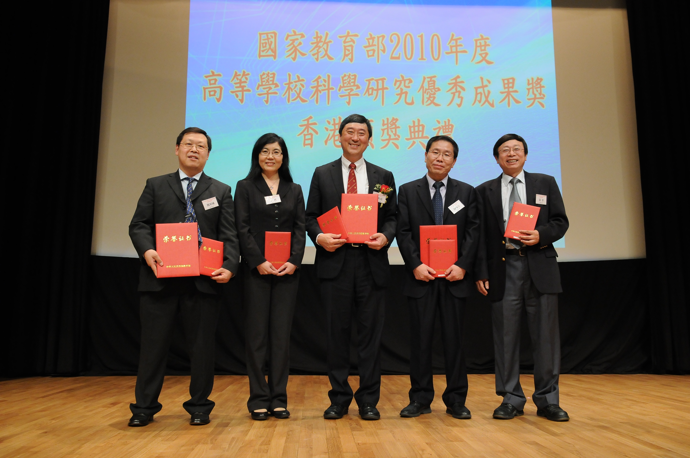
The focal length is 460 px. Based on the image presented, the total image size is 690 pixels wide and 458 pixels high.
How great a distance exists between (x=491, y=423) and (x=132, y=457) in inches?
67.4

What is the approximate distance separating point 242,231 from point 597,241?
12.0 feet

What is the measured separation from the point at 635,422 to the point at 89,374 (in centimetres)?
424

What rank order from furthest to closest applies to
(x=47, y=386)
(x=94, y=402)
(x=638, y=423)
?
(x=47, y=386), (x=94, y=402), (x=638, y=423)

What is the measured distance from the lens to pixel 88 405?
9.62 ft

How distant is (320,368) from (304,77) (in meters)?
2.74

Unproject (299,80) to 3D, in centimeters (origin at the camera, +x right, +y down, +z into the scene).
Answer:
(-43, -139, 436)

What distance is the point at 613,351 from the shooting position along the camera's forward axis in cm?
455

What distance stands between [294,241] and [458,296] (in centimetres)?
99

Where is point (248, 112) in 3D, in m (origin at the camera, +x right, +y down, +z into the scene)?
(-0.89, -1.08, 4.29)

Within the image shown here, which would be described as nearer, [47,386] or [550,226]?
[550,226]

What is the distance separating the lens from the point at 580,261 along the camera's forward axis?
4.55 metres

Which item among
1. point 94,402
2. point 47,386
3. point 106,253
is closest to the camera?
point 94,402

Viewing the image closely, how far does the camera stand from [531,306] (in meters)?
2.68

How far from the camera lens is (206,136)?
104 inches

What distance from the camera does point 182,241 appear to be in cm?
240

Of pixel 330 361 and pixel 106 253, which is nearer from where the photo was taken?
pixel 330 361

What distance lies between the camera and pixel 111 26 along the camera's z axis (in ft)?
14.9

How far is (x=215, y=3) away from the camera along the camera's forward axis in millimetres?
4445

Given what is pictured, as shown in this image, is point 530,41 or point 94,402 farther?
point 530,41

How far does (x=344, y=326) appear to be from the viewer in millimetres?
2588

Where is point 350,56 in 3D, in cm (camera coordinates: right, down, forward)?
(6, -163, 438)

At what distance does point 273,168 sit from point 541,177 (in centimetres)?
160
